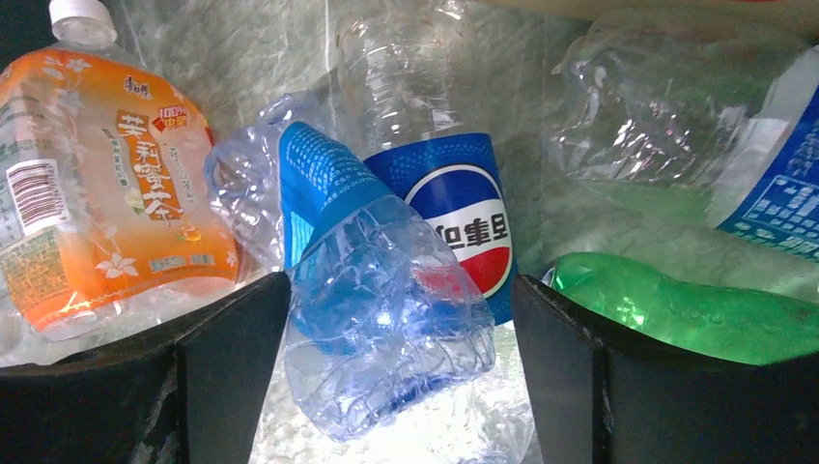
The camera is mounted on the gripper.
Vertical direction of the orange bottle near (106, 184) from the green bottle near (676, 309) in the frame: up
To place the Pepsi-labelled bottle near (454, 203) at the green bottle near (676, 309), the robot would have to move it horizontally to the right in the image.
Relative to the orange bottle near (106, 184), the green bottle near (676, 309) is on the right in the image.
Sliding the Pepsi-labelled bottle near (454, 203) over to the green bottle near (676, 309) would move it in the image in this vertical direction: down.
